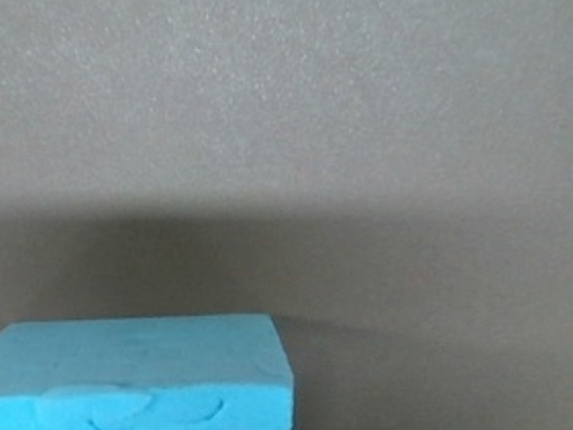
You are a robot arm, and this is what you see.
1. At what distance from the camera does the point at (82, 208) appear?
It's about 177 millimeters away.
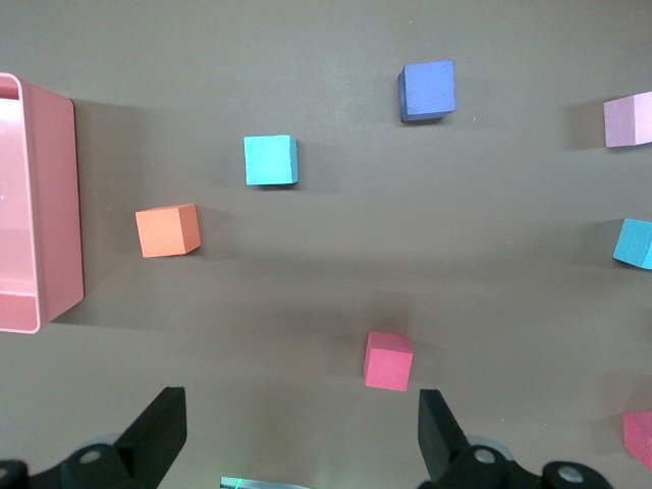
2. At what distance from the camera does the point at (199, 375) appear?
It's about 630 millimeters away.
